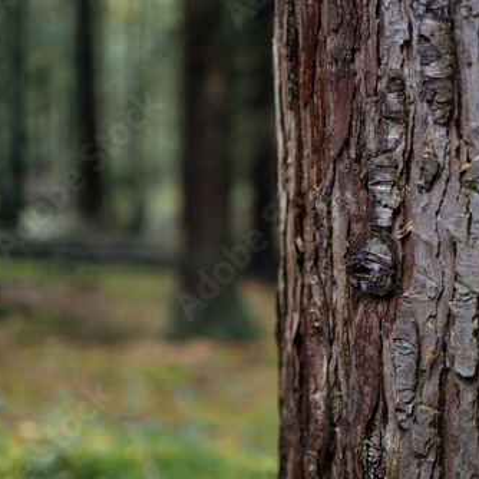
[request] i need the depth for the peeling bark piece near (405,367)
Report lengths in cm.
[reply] Roughly 54.7 centimetres.
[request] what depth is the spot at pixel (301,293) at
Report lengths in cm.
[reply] Roughly 57.3 centimetres.
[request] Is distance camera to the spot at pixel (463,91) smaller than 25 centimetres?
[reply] Nope.
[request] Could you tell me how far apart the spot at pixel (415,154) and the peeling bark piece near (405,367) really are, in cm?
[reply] Roughly 15.4 centimetres.
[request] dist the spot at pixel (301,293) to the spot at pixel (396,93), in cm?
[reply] Roughly 16.3 centimetres.
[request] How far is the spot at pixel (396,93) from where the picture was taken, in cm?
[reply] Roughly 54.0 centimetres.
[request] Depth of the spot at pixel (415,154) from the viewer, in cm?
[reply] Roughly 54.0 centimetres.
